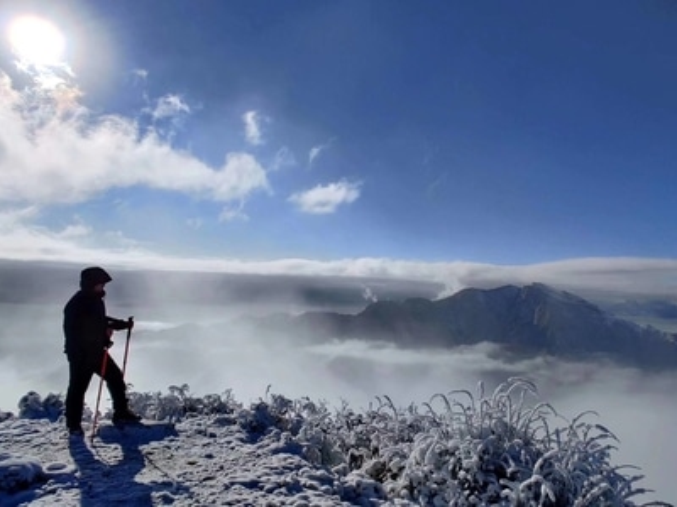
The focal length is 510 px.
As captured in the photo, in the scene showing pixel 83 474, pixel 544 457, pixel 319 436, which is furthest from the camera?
pixel 319 436

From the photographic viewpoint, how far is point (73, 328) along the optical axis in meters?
8.31

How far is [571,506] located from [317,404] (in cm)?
578

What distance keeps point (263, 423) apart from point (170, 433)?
54.4 inches

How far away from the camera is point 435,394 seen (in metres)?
6.88

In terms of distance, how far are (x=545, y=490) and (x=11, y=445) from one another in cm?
725

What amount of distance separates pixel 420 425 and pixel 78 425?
521cm

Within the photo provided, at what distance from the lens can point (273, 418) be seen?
870 centimetres

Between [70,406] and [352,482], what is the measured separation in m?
5.06

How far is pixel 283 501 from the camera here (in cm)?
500

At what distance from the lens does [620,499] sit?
4.99m

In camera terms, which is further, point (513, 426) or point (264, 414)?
point (264, 414)

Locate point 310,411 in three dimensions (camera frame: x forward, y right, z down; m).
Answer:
(9.25, -0.47, 2.88)

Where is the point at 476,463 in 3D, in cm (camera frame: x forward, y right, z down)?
(551, 154, 234)

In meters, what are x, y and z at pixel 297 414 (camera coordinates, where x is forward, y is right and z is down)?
(9.22, -0.71, 2.93)

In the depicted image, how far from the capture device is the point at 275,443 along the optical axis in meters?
6.94

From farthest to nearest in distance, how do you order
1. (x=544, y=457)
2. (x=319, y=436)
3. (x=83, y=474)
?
(x=319, y=436)
(x=83, y=474)
(x=544, y=457)

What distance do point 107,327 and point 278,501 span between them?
5.00 m

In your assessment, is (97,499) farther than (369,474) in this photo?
No

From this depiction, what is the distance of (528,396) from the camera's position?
6.84 m

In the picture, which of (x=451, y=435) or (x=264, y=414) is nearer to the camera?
(x=451, y=435)

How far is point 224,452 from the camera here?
271 inches

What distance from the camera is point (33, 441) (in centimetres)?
781
